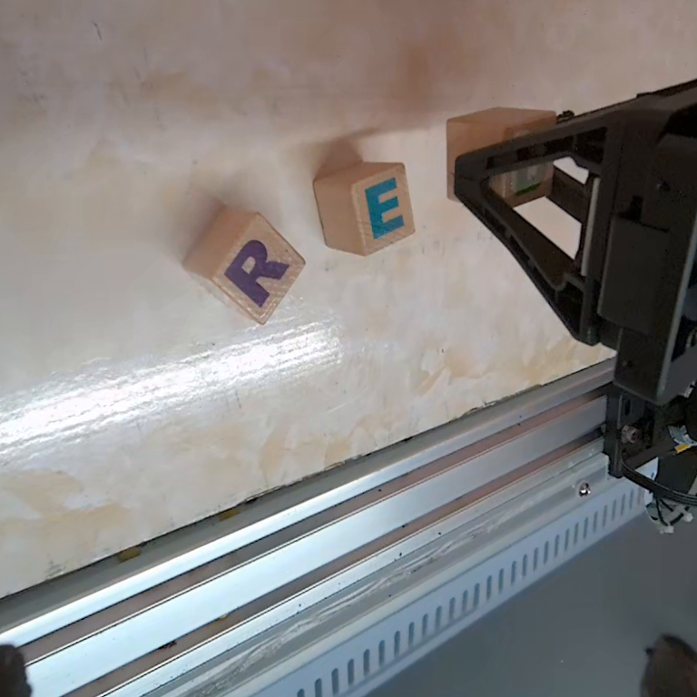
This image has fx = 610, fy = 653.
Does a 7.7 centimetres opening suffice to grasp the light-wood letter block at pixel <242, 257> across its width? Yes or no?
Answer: Yes.
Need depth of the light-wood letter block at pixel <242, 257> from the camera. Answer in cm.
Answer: 22.1
